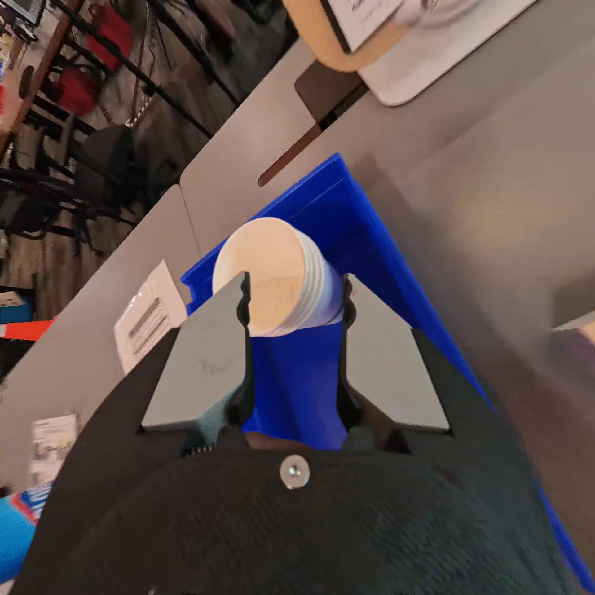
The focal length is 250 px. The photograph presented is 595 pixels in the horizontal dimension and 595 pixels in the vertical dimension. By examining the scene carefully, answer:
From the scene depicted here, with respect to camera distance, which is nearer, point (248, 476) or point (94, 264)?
point (248, 476)

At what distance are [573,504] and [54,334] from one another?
106.0 centimetres

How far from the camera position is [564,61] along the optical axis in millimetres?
218

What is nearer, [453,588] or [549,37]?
[453,588]

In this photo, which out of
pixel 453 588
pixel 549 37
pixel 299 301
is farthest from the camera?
pixel 549 37

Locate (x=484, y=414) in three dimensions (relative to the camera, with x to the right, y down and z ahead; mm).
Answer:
(48, 30, 64)

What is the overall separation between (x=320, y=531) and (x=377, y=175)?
0.32m

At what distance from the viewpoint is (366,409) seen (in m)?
0.07

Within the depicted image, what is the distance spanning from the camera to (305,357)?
0.30 m

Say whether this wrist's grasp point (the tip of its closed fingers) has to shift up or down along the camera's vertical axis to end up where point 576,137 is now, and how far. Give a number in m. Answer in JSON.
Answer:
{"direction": "up", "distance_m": 0.118}

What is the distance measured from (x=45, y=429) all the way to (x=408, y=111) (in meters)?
1.06

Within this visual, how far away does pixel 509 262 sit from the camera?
218 millimetres

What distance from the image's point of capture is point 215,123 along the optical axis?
171.6cm

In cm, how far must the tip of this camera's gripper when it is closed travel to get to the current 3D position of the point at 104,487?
12.1

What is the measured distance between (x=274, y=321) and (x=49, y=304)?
402.0 cm

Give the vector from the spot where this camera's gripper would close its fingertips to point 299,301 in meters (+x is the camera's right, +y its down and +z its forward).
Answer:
(0.001, 0.017, -0.018)

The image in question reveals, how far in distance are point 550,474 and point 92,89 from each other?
464.9cm

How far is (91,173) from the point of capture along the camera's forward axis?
1413 mm

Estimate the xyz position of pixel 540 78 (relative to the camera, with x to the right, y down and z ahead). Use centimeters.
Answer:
(21.9, -19.7, 22.5)

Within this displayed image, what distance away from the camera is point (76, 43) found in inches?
105.87

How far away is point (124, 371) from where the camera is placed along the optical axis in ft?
1.67

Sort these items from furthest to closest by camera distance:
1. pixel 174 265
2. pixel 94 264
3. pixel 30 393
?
1. pixel 94 264
2. pixel 30 393
3. pixel 174 265

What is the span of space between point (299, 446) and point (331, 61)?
1.137 feet

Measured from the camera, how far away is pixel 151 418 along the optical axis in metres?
0.06

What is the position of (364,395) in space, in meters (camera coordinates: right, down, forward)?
(0.018, 0.027, 0.068)

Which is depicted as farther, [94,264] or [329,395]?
[94,264]

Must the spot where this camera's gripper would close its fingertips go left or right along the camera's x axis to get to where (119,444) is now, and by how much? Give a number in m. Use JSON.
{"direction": "left", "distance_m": 0.041}
